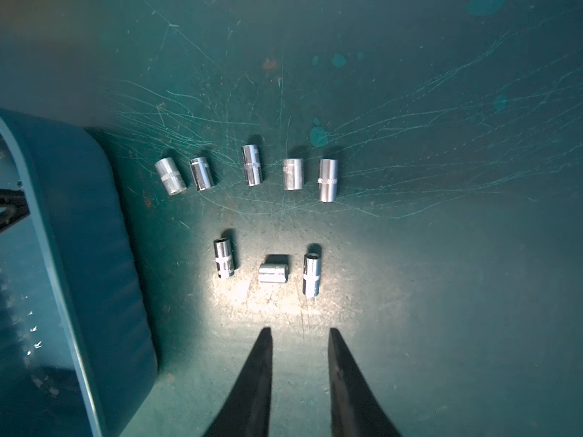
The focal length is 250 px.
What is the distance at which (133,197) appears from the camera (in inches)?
7.60

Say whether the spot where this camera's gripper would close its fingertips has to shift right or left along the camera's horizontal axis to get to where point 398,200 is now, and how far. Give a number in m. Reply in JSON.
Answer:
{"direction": "right", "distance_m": 0.069}

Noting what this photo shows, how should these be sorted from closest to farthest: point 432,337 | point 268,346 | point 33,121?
point 268,346 → point 33,121 → point 432,337

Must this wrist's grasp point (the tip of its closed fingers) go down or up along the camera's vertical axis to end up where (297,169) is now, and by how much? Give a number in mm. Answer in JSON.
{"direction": "up", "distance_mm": 78}

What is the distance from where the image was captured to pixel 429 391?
0.178m

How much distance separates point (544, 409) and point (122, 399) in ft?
0.917

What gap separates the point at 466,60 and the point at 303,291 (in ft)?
0.555

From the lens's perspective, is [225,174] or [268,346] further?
[225,174]

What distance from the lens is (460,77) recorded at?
14.3 cm

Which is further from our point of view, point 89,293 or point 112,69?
point 112,69

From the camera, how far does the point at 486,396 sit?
0.564ft

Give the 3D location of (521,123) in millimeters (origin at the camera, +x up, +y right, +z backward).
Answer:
(52, 135, -142)

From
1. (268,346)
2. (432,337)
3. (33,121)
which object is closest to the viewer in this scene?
(268,346)

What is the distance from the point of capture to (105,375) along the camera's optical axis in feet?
0.498

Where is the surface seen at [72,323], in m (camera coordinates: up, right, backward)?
(-0.054, -0.121, -0.138)

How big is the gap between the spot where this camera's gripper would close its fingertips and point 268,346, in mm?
12

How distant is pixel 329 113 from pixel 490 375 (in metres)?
0.199

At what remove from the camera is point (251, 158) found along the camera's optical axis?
163 mm

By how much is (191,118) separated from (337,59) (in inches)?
4.22

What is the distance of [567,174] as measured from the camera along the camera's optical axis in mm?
142

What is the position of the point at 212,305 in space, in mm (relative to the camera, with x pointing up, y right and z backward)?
(-64, -63, -197)

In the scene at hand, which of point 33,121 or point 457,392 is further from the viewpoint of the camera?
point 457,392

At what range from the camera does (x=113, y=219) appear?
0.180 metres

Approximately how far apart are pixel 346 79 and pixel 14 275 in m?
0.323

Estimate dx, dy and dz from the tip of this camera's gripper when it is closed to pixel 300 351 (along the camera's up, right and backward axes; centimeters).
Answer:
(-4.6, 0.6, -9.4)

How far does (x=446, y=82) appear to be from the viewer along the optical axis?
0.145m
